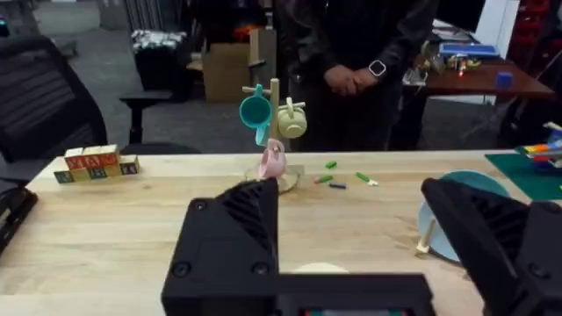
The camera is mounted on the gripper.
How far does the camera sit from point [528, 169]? Around 26.4 inches.
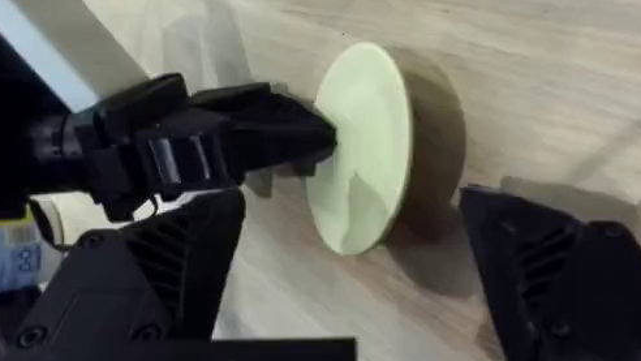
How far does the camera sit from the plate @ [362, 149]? Around 10.0 inches.
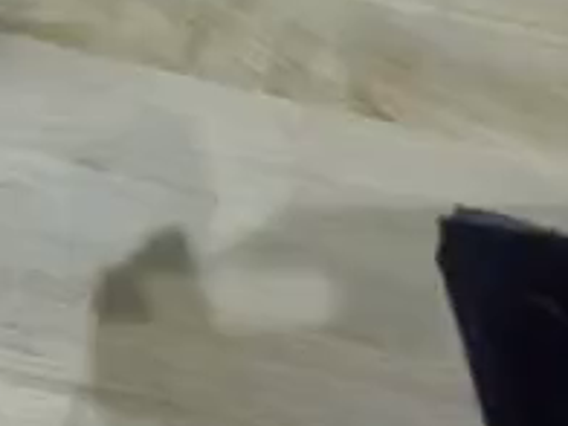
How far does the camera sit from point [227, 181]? Around 16.9 inches.
